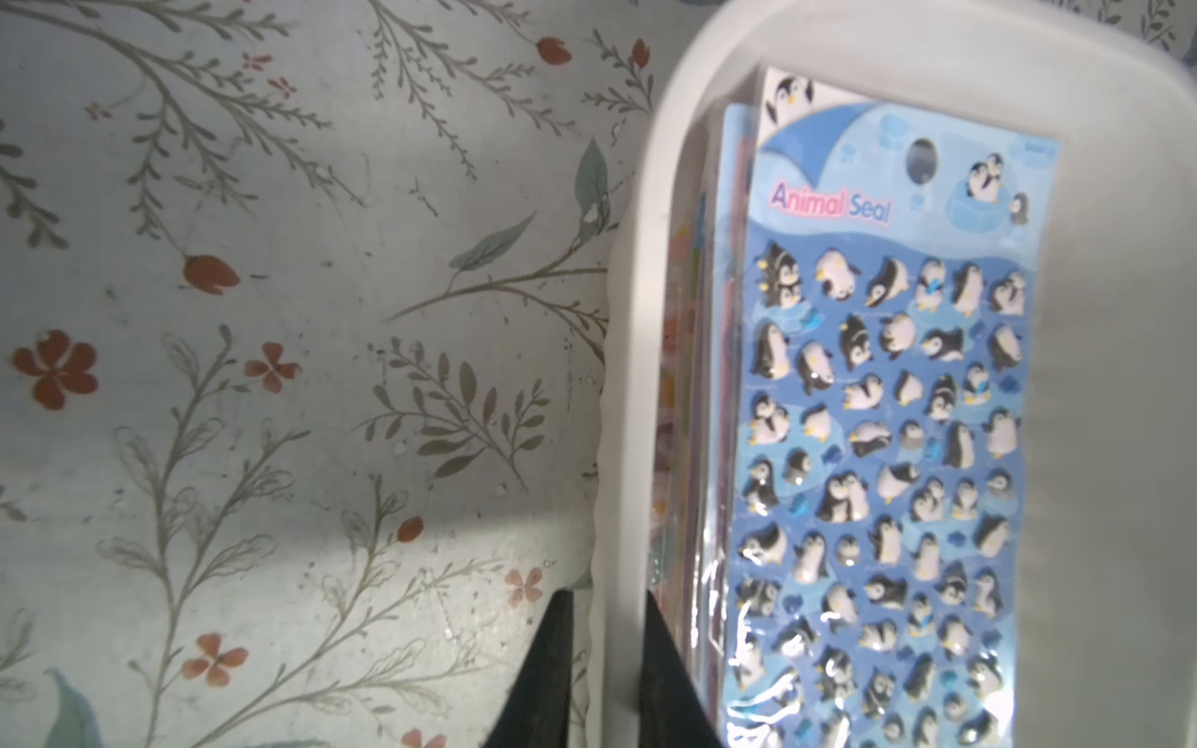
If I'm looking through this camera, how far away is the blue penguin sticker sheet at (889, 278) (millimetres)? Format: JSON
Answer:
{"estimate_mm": 106}
